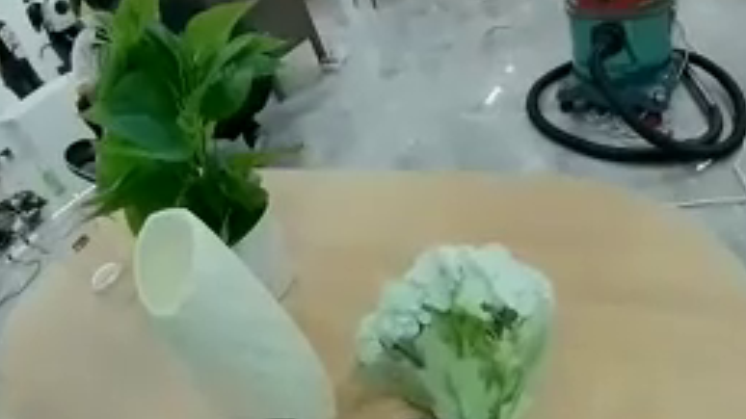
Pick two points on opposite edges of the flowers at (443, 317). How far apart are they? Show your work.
True size ≈ 11.3 cm
Edge pixels: (387, 284), (538, 375)
Size in the image = √((538 − 387)² + (375 − 284)²) = 176 px
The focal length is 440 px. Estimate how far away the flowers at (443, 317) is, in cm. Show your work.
Distance from the camera = focal length × true size ÷ size in the image = 440 × 11.3 ÷ 176 = 28.2 cm
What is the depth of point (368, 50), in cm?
243.5
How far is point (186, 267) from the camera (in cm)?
23.8
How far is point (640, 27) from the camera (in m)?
1.004
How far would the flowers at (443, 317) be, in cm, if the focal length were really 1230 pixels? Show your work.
Distance from the camera = focal length × true size ÷ size in the image = 1230 × 11.3 ÷ 176 = 79.0 cm
